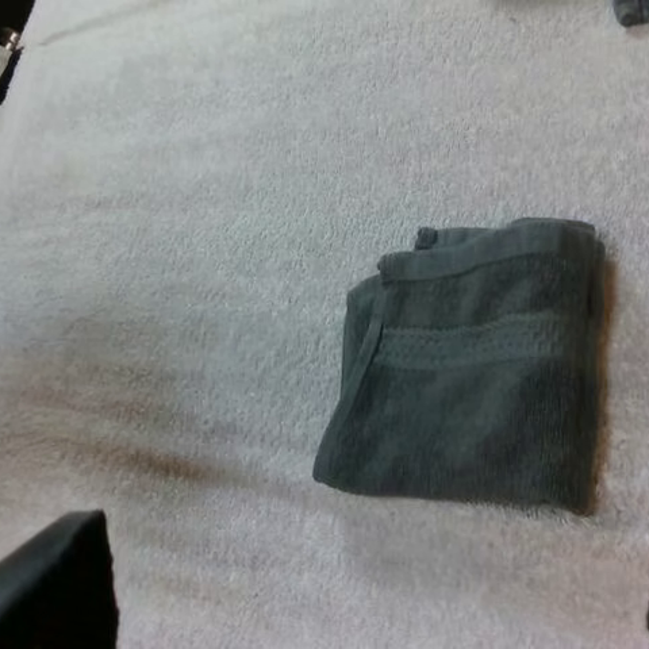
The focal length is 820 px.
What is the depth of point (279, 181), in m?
0.584
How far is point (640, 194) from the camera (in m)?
0.438
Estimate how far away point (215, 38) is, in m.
0.693
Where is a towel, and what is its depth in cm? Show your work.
Position in the image: (468, 402)
Endpoints: (451, 498), (474, 229)
Size in pixels = √((474 - 451)² + (498 - 229)²) = 270 px
Actual size ≈ 15.1 cm
Depth = focal length · actual size / size in pixels = 820 · 15.1 / 270 = 45.9 cm
